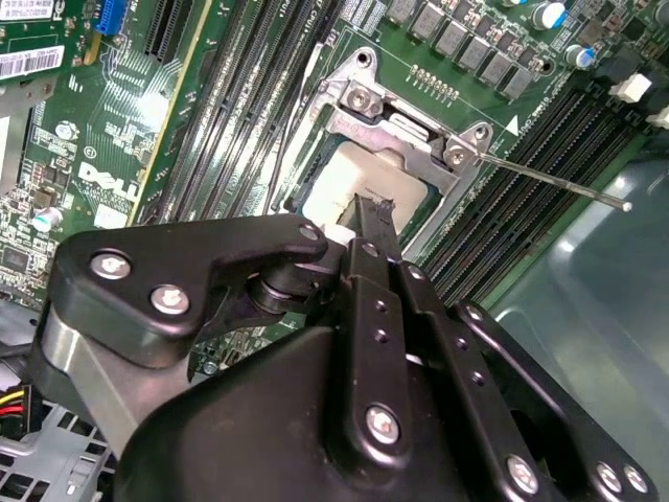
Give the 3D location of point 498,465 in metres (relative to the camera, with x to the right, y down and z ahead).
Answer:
(0.026, 0.034, 0.064)

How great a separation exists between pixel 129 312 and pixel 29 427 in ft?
0.648

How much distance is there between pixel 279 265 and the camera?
0.348 feet

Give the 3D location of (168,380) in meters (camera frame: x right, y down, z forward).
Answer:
(-0.027, 0.022, 0.069)

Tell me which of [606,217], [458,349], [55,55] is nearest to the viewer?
[458,349]

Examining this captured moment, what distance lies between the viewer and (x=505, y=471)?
0.064 metres

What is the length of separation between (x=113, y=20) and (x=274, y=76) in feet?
0.190

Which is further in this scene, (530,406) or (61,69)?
(61,69)

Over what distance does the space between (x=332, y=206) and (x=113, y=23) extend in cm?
10.4

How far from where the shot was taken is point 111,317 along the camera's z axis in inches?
2.54

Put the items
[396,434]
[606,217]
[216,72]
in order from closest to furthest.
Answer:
[396,434]
[216,72]
[606,217]

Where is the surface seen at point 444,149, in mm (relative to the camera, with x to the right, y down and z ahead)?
(45, -40, 168)

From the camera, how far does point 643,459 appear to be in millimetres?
124

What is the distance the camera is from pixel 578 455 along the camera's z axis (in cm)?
8.2

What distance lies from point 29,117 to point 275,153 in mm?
101

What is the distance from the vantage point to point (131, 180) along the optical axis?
0.180m

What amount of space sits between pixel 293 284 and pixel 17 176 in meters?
0.150

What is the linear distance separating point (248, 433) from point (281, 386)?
12mm

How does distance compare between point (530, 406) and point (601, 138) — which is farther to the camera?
point (601, 138)

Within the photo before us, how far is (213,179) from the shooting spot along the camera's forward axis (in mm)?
176

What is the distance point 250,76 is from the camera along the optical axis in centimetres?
15.6

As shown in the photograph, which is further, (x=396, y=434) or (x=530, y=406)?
(x=530, y=406)

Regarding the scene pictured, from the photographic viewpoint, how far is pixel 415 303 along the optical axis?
10.8 cm
